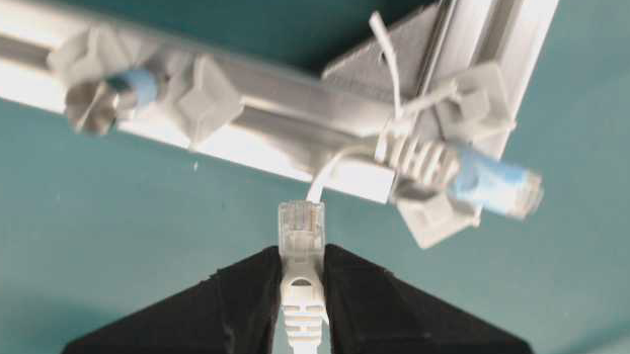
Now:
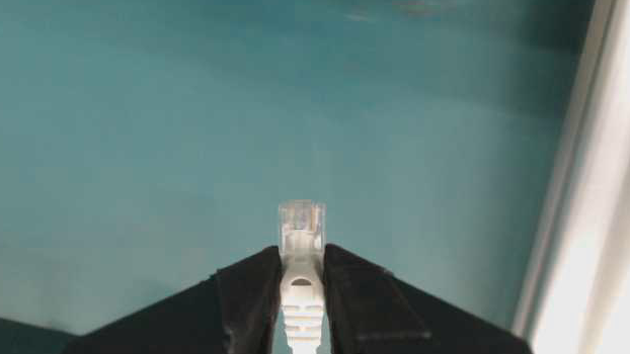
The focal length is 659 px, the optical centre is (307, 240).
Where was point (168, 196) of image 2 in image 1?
out of view
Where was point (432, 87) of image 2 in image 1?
out of view
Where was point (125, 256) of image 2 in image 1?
out of view
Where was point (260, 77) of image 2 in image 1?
out of view
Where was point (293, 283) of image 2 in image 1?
moved
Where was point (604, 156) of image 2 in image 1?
out of view
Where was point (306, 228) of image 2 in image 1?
moved
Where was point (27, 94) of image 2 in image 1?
out of view
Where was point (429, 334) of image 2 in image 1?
on the gripper
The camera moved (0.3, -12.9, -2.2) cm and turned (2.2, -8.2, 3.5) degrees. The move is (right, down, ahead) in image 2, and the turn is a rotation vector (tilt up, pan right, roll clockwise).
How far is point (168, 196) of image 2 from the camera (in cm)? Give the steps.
Same point in image 1: out of view, so can't triangulate
Estimated depth ~ 23.0 cm
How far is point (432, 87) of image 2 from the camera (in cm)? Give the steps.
Same point in image 1: out of view, so can't triangulate
Estimated depth ~ 20.9 cm
